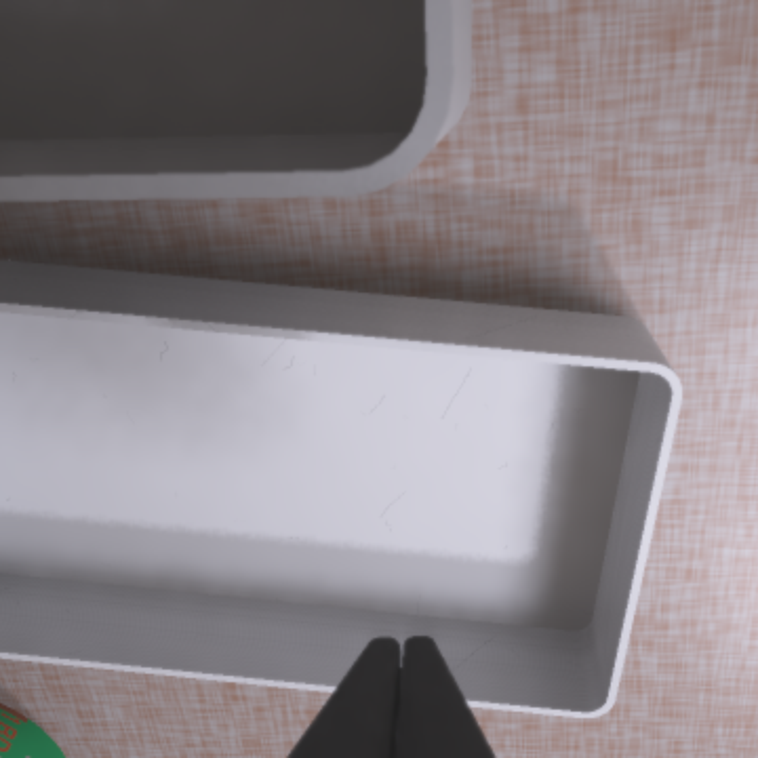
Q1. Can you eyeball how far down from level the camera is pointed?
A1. 66°

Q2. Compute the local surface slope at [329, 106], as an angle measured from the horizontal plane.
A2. 0°

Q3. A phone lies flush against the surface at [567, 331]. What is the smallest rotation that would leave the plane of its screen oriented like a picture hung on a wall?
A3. 0°

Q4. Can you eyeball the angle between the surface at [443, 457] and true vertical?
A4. 90°

